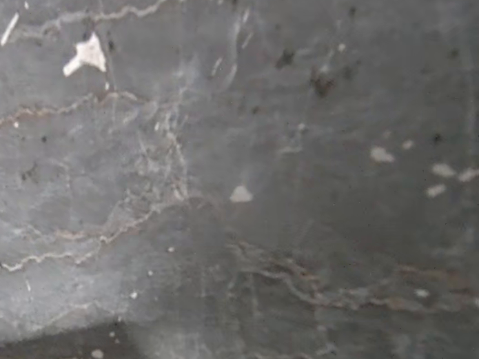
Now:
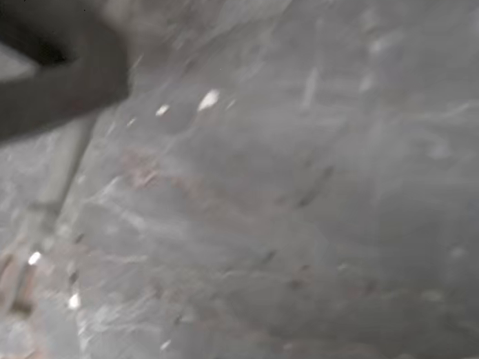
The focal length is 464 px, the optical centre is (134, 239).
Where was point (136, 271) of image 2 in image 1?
out of view
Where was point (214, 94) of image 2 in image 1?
out of view
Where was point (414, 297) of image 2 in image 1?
out of view
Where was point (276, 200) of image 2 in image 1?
out of view
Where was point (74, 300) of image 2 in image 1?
out of view
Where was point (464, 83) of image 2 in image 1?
out of view
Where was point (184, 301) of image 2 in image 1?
out of view
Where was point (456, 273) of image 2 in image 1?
out of view
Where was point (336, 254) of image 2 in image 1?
out of view
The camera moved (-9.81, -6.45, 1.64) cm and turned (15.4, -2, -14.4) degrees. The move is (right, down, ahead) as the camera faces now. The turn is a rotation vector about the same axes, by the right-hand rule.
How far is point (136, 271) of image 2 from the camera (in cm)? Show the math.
In image 1: out of view, so can't triangulate
Depth ≈ 15.3 cm
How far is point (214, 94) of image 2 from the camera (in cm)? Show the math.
In image 1: out of view, so can't triangulate
Depth ≈ 15.2 cm
